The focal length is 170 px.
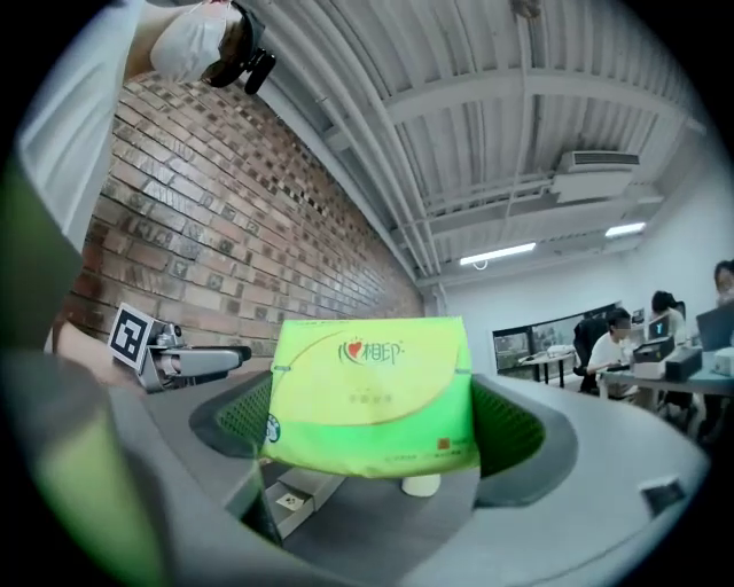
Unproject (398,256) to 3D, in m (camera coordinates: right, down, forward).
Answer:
(0.443, -0.527, 2.535)

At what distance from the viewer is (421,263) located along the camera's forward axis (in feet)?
9.77

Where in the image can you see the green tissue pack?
[373, 394]

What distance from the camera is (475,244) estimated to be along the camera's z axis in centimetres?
293.9

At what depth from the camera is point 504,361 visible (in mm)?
2843

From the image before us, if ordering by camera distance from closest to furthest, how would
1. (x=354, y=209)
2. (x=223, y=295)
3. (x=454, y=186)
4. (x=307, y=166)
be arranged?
1. (x=223, y=295)
2. (x=307, y=166)
3. (x=354, y=209)
4. (x=454, y=186)

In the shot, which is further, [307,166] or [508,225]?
[508,225]

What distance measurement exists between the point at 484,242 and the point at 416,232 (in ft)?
5.81

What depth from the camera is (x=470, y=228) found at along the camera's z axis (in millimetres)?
2185

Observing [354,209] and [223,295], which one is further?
[354,209]

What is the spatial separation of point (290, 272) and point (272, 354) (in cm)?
34.6

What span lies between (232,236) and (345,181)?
117.1 centimetres

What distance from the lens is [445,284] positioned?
349.3 centimetres

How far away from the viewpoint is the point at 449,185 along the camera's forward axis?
6.045 ft

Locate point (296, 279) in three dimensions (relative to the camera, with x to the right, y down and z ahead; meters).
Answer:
(-0.321, -0.055, 0.733)

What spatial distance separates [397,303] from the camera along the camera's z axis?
6.862 ft

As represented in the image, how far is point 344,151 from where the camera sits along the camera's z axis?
140.3 cm

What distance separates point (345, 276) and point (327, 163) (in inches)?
34.65
